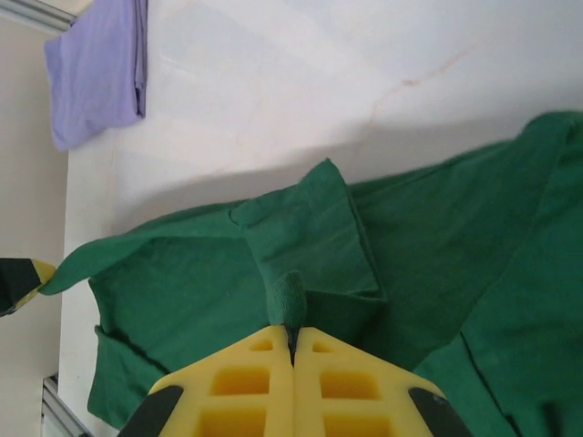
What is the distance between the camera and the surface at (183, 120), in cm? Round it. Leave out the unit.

42

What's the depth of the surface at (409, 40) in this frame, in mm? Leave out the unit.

244

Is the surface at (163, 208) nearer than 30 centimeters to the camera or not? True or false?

False.

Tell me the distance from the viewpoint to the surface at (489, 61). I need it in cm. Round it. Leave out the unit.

21

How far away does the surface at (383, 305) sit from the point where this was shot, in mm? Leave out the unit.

212

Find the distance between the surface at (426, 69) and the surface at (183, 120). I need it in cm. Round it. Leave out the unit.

28

